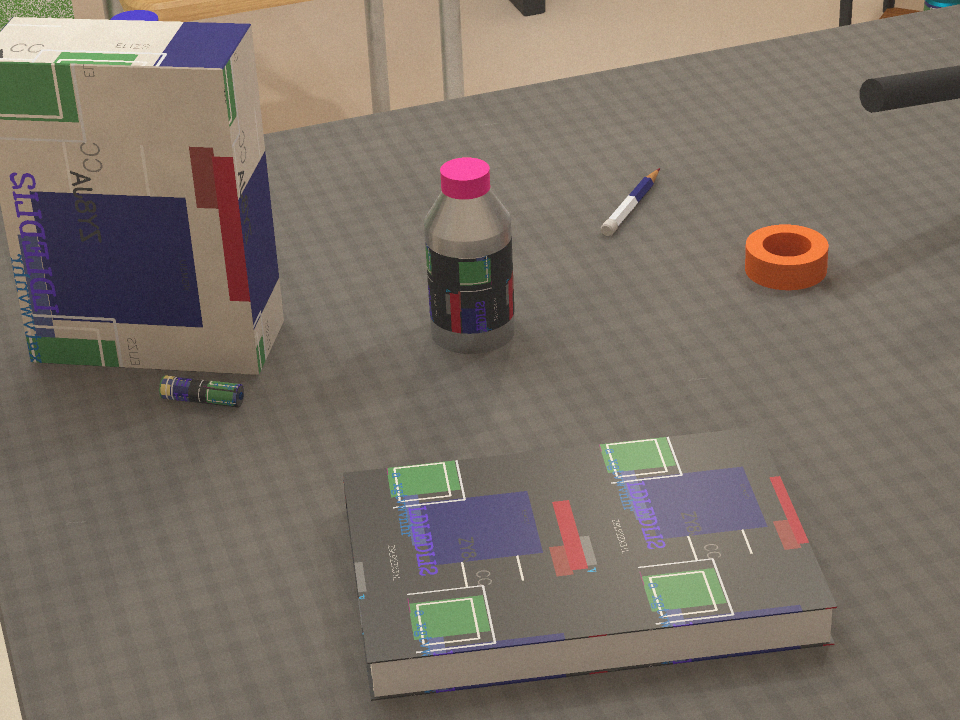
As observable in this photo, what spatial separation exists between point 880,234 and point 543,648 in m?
0.497

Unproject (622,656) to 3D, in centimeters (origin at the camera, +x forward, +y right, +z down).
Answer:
(101.6, 7.1, 14.8)

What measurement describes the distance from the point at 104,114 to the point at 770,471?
0.433m

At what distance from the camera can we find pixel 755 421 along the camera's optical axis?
3.930 feet

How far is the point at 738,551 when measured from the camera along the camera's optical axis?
1.056m

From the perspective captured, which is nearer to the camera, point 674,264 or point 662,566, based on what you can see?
point 662,566

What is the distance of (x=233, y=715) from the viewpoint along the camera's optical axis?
1004 millimetres

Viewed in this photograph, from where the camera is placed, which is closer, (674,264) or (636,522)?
(636,522)

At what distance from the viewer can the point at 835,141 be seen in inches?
58.88

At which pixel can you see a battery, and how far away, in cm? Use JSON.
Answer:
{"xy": [201, 391], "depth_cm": 122.9}

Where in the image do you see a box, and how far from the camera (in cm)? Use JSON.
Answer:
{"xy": [138, 194], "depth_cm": 120.4}

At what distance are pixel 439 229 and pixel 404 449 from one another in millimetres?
141

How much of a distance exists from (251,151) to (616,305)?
0.856 feet

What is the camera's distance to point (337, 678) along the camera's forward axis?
1.023 meters

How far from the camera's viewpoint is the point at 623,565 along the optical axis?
1050 mm

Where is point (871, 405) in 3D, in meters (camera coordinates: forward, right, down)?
(1.207, 0.232, 0.027)

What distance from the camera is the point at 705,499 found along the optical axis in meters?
1.094

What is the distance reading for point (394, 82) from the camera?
3339mm
